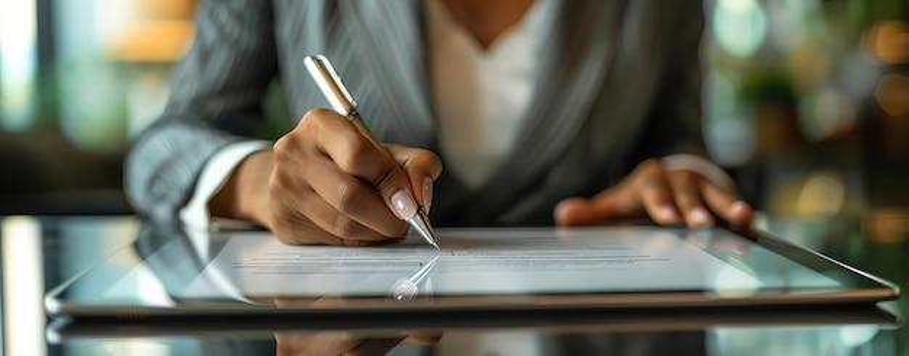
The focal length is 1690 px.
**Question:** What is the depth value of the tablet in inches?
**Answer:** It's roughly 30 in from the lens.

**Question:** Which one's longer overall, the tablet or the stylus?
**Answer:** In real life, the tablet.

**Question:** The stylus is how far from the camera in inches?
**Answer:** I'd estimate 36 in.

